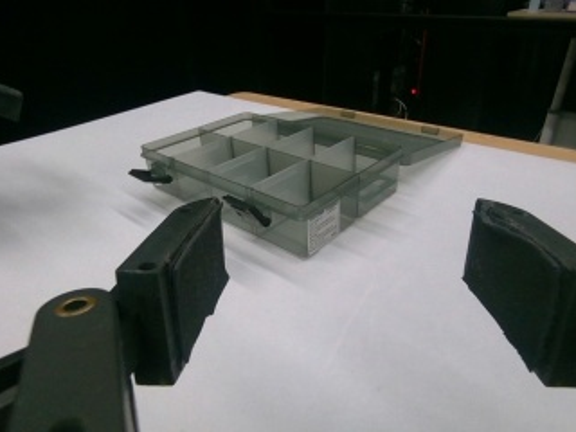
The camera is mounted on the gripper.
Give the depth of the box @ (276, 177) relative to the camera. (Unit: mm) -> 286
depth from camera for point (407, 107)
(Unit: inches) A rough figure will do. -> 78
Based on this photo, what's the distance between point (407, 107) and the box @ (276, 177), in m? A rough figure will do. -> 1.90
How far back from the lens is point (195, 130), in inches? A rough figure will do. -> 16
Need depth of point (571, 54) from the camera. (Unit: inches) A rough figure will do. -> 52
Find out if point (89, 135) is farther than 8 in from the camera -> yes
